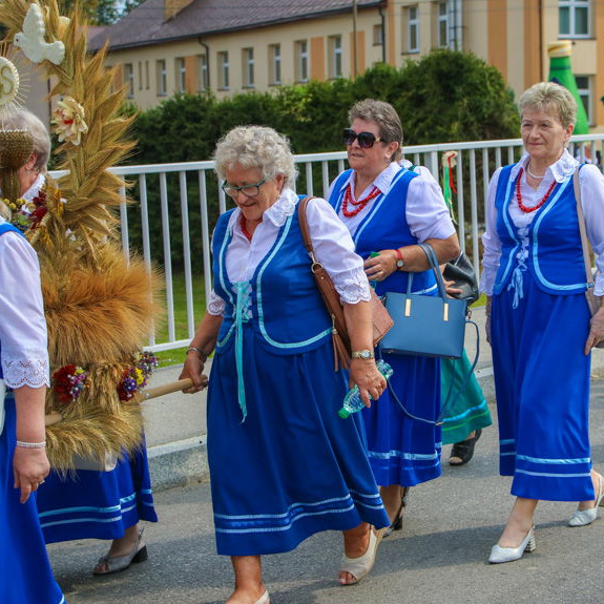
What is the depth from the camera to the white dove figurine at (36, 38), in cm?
341.0
